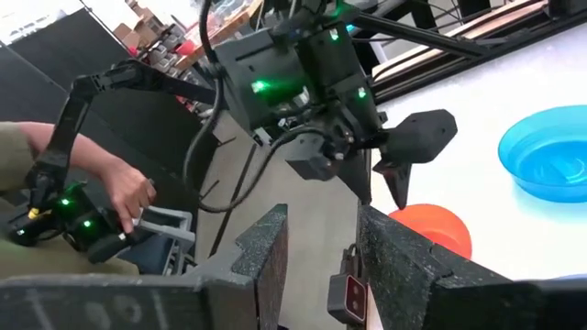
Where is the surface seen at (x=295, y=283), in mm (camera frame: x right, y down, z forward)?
(-13, 644, 1652)

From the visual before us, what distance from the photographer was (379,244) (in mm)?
83

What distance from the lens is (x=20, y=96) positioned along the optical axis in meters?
1.985

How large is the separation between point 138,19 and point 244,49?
3.969m

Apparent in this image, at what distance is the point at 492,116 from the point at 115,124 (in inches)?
107.74

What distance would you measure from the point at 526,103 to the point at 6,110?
2.667 metres

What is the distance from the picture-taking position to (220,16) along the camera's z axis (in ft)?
8.135

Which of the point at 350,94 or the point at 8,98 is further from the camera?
the point at 8,98

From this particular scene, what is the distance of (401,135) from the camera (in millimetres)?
253

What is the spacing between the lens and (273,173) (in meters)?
2.537

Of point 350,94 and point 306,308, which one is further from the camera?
point 306,308

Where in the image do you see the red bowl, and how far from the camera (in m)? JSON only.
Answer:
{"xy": [433, 228], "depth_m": 0.368}

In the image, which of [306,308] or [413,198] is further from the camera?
[306,308]

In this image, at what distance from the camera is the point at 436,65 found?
0.611 meters

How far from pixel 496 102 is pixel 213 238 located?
217.8cm

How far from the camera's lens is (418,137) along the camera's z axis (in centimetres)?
23.6

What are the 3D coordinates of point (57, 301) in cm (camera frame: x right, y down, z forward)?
(-2.8, 1.6, 3.4)

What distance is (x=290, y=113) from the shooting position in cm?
25.7
